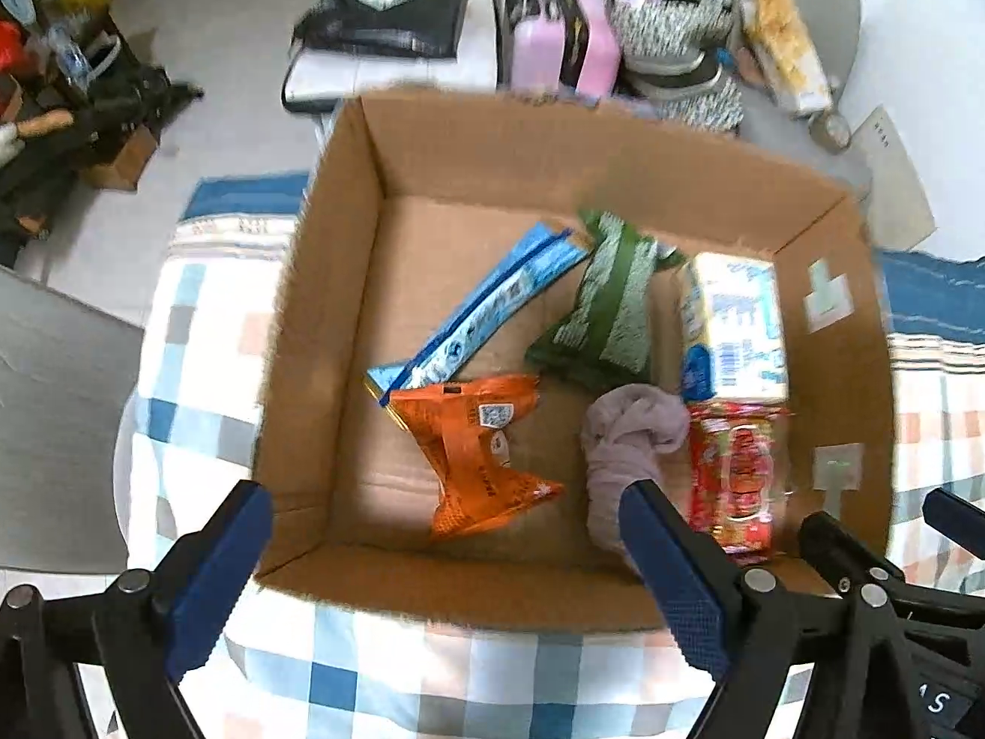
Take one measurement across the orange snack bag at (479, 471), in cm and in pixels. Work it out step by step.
True span ≈ 9.1 cm
Edges: (460, 382), (492, 530)
Apparent span = sqrt((492 - 460)^2 + (530 - 382)^2) = 151 px
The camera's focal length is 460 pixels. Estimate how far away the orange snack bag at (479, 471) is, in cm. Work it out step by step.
Distance = focal length * true span / apparent span = 460 * 9.1 / 151 = 27.7 cm
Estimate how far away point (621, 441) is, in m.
0.252
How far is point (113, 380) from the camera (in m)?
0.555
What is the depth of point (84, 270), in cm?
119.5
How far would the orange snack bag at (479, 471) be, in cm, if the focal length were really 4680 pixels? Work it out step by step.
Distance = focal length * true span / apparent span = 4680 * 9.1 / 151 = 282.0 cm
